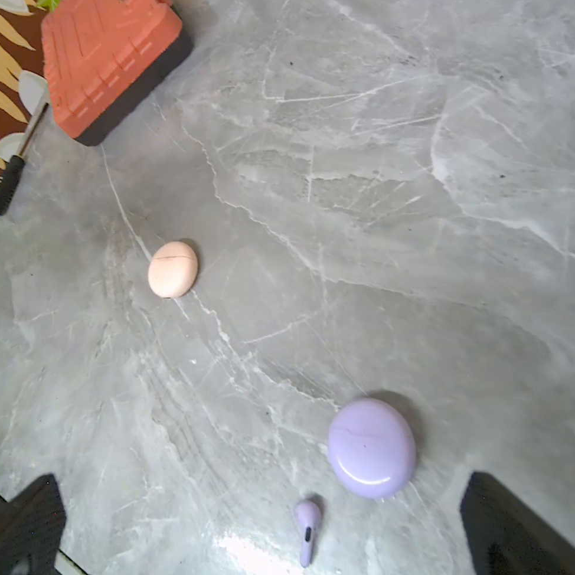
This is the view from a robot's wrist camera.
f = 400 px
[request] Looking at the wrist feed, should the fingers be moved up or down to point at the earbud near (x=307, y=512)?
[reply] down
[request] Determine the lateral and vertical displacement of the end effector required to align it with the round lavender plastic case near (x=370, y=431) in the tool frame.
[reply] 6.3 centimetres right, then 8.7 centimetres down
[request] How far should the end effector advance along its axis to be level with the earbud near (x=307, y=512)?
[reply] ~9.0 centimetres
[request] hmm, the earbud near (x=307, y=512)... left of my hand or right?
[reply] right
